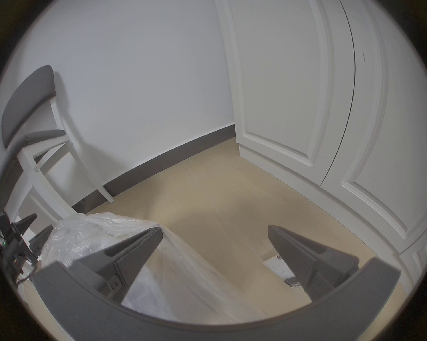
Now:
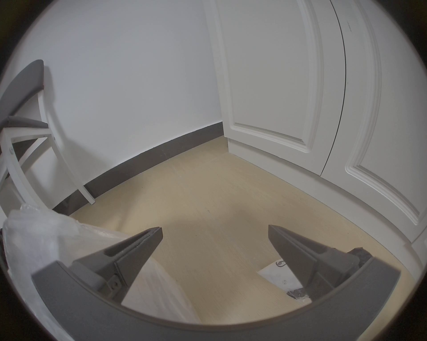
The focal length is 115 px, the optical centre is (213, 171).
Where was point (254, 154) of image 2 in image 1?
[263, 160]
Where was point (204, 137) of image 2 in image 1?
[216, 140]
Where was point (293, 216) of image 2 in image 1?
[294, 218]
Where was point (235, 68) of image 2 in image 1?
[249, 81]
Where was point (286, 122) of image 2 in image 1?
[293, 137]
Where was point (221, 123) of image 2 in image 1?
[233, 126]
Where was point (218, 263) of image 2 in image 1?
[231, 254]
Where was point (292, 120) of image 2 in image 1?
[299, 136]
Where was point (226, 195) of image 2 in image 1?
[238, 197]
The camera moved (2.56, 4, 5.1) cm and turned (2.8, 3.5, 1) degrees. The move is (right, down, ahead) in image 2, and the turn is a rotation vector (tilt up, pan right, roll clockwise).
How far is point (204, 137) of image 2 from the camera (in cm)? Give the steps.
Match in image 1: (216, 140)
Lens distortion: small
Corrected for the turn = (216, 140) rotated by (-2.8, -3.5, -1) degrees = (208, 146)
Shift in y = 146 - 137 = 9 px, too small to triangulate
Depth ~ 69.2 cm
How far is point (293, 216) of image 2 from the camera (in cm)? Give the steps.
Match in image 1: (294, 218)
Lens distortion: too large to triangulate
Depth ~ 25.8 cm
